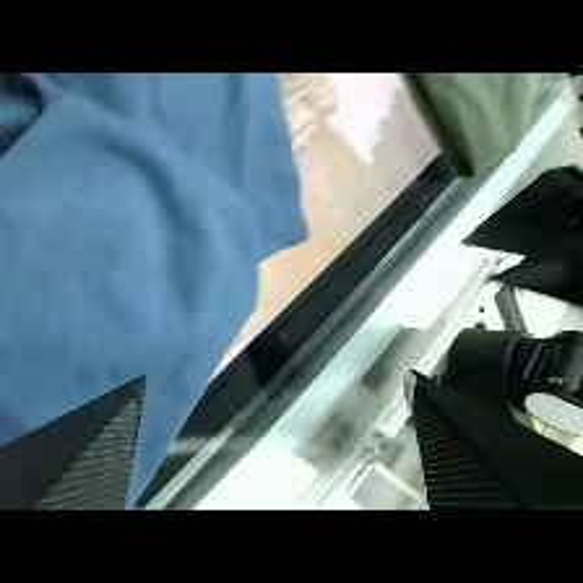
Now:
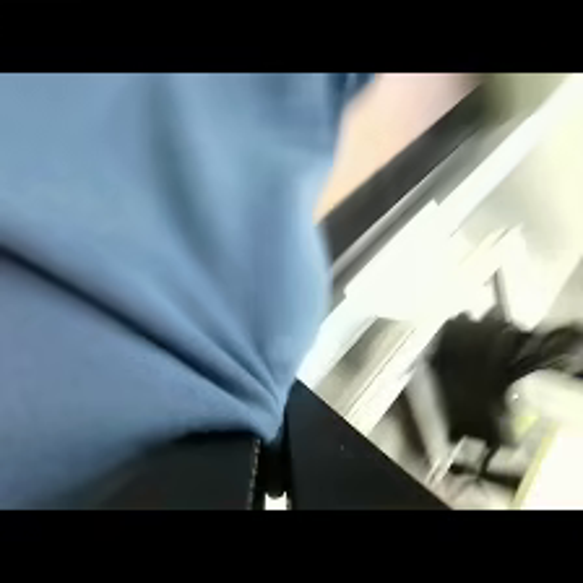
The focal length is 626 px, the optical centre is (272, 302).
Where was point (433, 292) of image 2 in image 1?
[454, 303]
